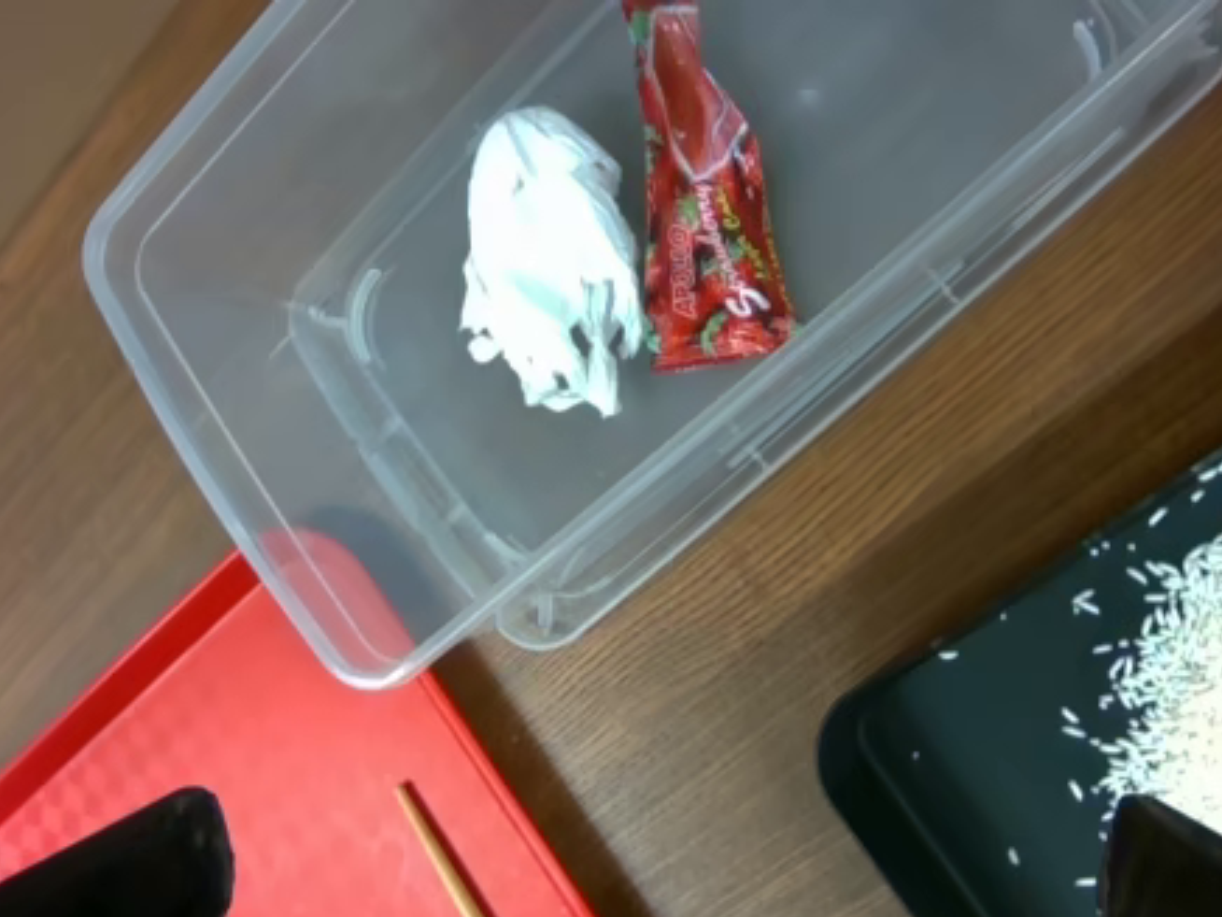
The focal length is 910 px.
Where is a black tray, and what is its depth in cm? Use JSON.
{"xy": [948, 755], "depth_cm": 30.5}
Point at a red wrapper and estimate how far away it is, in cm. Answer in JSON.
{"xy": [718, 304], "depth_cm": 31.1}
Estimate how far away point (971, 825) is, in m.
0.304
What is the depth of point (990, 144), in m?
0.302
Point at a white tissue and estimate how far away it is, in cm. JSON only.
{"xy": [550, 242], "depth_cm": 31.8}
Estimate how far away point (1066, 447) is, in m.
0.297
